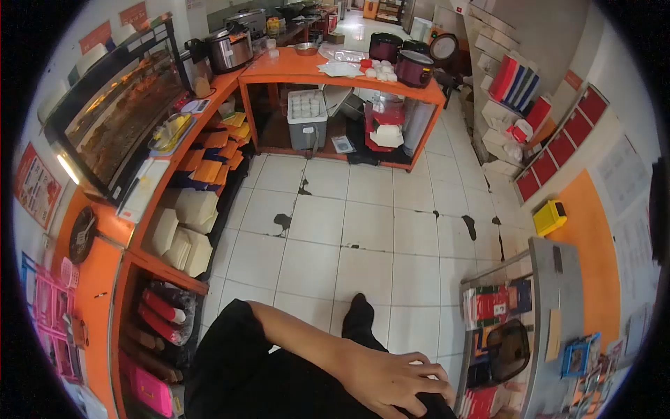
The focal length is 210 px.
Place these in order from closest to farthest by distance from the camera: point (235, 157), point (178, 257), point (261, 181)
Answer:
point (178, 257), point (235, 157), point (261, 181)

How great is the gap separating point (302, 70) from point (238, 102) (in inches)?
23.35

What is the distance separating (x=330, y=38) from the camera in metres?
3.566

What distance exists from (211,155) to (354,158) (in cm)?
124.3

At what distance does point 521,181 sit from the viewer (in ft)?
6.802

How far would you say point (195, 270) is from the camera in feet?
3.511

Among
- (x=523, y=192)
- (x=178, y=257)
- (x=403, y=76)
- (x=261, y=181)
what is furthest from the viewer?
(x=523, y=192)

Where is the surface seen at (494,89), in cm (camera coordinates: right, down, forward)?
(211.4, -166.2, 198.7)

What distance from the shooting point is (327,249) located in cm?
156.2

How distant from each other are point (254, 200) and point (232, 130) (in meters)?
0.632

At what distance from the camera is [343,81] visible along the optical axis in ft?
4.077

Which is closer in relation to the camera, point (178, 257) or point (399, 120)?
point (178, 257)

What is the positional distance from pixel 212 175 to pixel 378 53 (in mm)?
1539

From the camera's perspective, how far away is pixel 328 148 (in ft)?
6.431

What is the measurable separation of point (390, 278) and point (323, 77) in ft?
4.887

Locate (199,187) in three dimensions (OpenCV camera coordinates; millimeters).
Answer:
(-1001, -169, 1292)

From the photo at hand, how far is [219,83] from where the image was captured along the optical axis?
3.757 feet

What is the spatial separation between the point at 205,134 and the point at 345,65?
1.115 metres

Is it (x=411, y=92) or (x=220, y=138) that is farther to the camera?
(x=220, y=138)

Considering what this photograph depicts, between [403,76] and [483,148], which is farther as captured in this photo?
[483,148]

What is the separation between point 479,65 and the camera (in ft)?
6.505

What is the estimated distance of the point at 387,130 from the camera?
171.1 cm

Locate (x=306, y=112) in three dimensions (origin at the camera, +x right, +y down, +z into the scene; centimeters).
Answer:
(-30.6, -91.9, 182.7)
